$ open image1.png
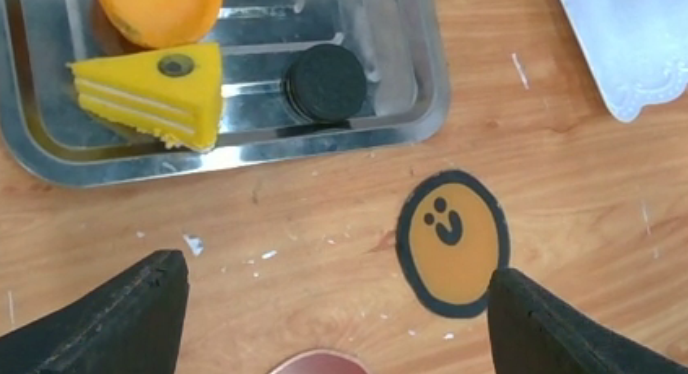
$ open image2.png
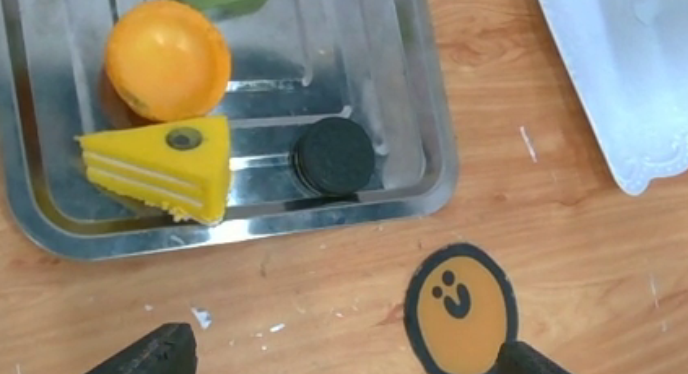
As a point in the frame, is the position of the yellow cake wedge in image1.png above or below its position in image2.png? above
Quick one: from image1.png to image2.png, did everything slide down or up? down
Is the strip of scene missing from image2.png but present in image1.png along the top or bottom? bottom
